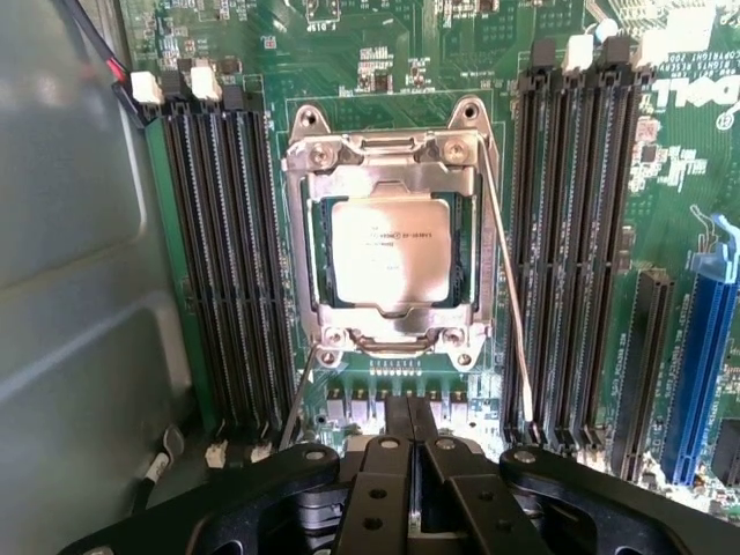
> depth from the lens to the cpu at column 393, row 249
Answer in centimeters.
17 cm from the camera.
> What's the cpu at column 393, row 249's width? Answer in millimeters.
I'd put it at 44 mm.
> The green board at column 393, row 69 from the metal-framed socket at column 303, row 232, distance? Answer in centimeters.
About 7 cm.
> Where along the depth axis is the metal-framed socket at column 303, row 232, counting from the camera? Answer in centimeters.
The metal-framed socket at column 303, row 232 sits about 17 cm away.
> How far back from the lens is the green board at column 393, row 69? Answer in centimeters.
15 cm, roughly.
